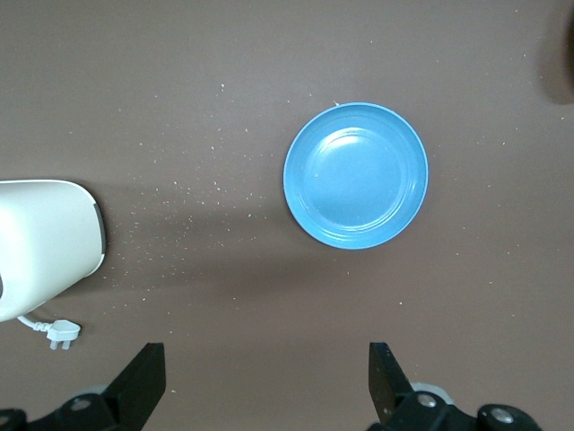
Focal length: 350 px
If the gripper moves right in the camera's view, relative to the white appliance near (45,243) is it heading away from it or toward it?
Answer:
away from it
Does the right side of the frame lie nearer to the white appliance near (45,243) than the left side does?
Answer:
no
